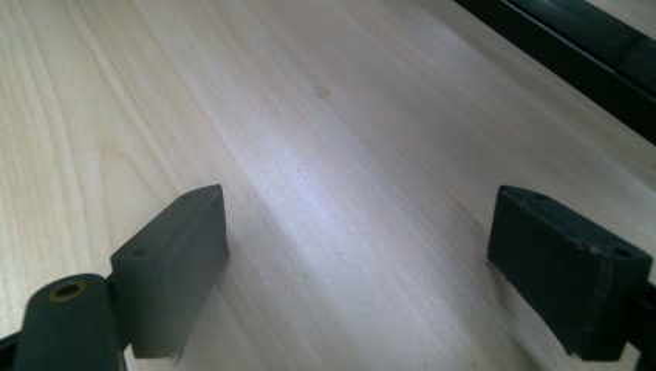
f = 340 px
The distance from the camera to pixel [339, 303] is 4 inches.
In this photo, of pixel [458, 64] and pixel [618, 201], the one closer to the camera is pixel [618, 201].
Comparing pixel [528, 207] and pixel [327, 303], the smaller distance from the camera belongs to pixel [528, 207].
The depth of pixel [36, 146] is 5 inches.
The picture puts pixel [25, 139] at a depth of 5 inches.
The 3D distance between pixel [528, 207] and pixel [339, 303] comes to 2 inches.
